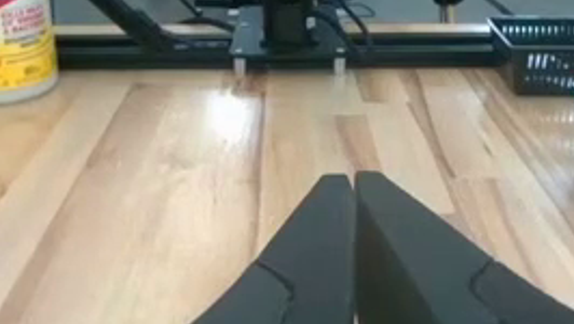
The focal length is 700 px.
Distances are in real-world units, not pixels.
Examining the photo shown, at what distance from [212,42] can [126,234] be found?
14.95 inches

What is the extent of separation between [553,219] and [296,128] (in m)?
0.23

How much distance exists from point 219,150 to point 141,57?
0.23m

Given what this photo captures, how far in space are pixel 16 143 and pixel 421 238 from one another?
1.838 ft

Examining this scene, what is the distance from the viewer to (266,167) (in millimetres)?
544

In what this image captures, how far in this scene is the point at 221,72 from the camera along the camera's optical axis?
752 mm

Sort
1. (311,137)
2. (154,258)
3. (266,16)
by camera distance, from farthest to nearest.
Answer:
(266,16), (311,137), (154,258)

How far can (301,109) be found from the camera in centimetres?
65.5

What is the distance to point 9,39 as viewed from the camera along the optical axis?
640mm

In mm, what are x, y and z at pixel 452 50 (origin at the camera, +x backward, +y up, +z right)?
(-759, 123, 181)

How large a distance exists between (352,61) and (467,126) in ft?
0.60

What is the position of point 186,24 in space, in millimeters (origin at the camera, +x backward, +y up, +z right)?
(-906, 181, -132)

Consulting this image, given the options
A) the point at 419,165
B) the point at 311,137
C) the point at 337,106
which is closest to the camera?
the point at 419,165

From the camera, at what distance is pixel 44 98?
679mm

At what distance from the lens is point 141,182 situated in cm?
52.3

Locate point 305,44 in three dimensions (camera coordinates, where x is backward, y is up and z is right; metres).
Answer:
(-0.755, 0.129, 0.020)

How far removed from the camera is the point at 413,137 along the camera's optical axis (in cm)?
59.8

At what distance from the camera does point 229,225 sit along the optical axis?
1.542 feet

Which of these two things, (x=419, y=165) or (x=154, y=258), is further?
(x=419, y=165)

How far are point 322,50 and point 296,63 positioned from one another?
0.102 feet

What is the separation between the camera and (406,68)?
0.76 metres

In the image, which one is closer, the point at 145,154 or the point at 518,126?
the point at 145,154
